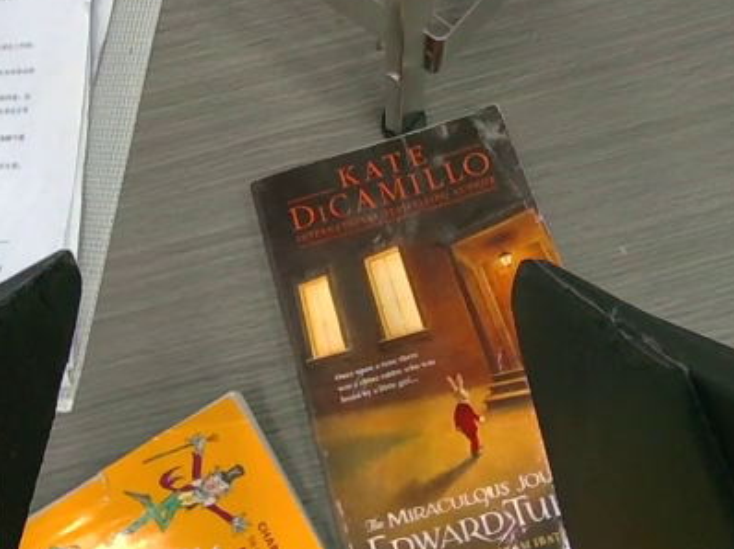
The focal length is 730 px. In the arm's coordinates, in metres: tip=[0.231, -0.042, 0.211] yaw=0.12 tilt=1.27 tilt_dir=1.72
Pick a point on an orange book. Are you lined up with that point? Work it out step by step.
Orange book: pixel (172, 531)
Where the gripper would land, going straight down: (349, 384)
Error right in the picture ≈ -0.075 m
Error up in the picture ≈ -0.059 m
Picture right, in the arm's axes = (cos(yaw), sin(yaw)) = (cos(0.12), sin(0.12)) = (0.993, 0.120)
Picture up, in the arm's axes = (-sin(yaw), cos(yaw)) = (-0.120, 0.993)
Move = error right * picture right + error up * picture up = -0.075 * (0.993, 0.120) + (-0.059) * (-0.120, 0.993) = (-0.067, -0.068) m
New position = tip + move = (0.231, -0.042) + (-0.067, -0.068) = (0.164, -0.110) m
Length of the move = sqrt((-0.067)^2 + (-0.068)^2) = 0.095 m
Lined up (within 0.02 m)? 0.095 >= 0.02, so no
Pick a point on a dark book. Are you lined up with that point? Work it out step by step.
Dark book: pixel (410, 327)
Where the gripper would land, going straight down: (349, 384)
Error right in the picture ≈ 0.028 m
Error up in the picture ≈ 0.025 m
Picture right, in the arm's axes = (cos(yaw), sin(yaw)) = (cos(0.12), sin(0.12)) = (0.993, 0.120)
Picture up, in the arm's axes = (-sin(yaw), cos(yaw)) = (-0.120, 0.993)
Move = error right * picture right + error up * picture up = 0.028 * (0.993, 0.120) + 0.025 * (-0.120, 0.993) = (0.025, 0.028) m
New position = tip + move = (0.231, -0.042) + (0.025, 0.028) = (0.256, -0.014) m
Length of the move = sqrt(0.025^2 + 0.028^2) = 0.038 m
Lined up (within 0.02 m)? 0.038 >= 0.02, so no
